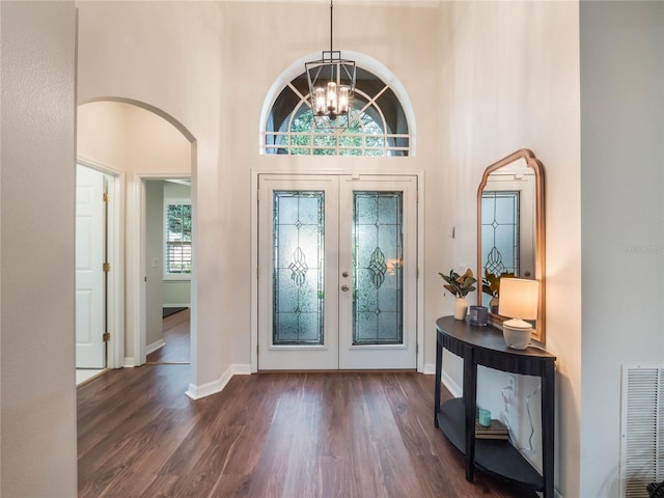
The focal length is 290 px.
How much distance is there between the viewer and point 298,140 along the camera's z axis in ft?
11.1

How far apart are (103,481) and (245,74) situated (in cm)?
368

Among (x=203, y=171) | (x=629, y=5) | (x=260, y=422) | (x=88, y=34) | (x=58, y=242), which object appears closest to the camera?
(x=58, y=242)

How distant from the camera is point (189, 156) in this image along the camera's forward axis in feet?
11.3

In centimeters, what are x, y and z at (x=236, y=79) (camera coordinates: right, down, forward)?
(-106, -188, 319)

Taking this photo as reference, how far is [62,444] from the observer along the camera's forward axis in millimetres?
1011

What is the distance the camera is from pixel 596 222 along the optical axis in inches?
56.8

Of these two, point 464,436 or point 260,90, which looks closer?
point 464,436

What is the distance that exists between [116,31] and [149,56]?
0.90 ft

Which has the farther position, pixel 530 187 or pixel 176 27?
pixel 176 27

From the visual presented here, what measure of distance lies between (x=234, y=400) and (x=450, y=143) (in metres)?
3.30

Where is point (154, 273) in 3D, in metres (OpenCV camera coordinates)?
(-2.37, 0.33, 3.84)

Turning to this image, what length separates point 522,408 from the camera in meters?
1.88

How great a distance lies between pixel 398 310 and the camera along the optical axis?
10.9 feet

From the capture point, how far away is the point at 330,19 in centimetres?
322

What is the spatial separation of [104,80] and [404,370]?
3702mm

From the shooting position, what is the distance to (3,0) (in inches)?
32.2

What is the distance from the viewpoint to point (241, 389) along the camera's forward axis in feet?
9.39

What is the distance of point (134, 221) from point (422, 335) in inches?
141

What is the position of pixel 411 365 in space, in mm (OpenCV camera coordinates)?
(903, 1329, 3277)

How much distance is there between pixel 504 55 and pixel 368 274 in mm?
2241

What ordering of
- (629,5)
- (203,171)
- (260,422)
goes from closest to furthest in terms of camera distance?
(629,5), (260,422), (203,171)

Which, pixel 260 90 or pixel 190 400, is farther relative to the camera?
pixel 260 90
